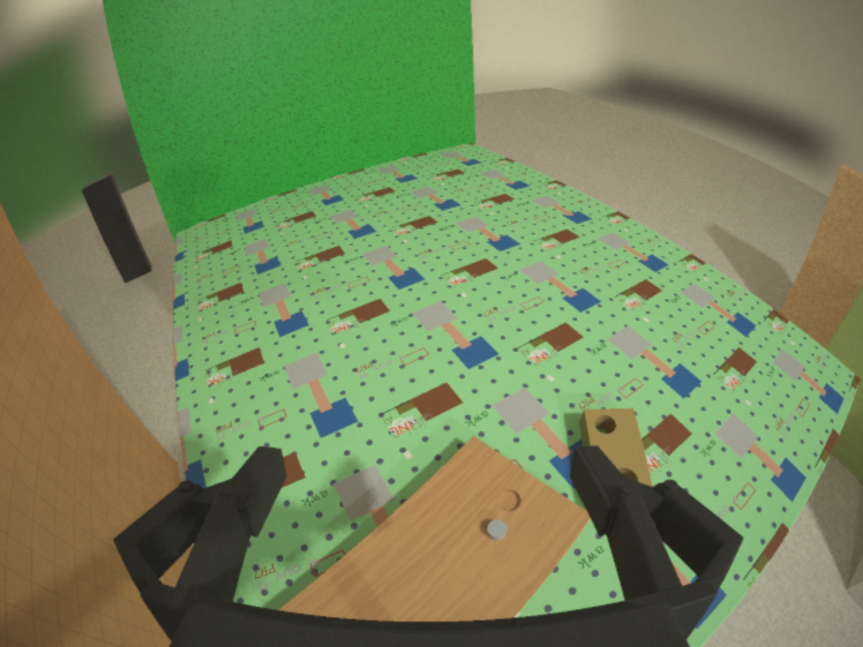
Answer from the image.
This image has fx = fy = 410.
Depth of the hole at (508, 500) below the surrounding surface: 0.004 m
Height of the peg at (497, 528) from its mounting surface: 0.007 m
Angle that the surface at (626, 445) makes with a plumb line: 90°
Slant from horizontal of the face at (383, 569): 0°
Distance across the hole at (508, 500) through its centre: 0.018 m
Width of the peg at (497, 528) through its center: 0.013 m
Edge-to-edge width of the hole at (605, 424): 0.019 m
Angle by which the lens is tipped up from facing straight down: 48°
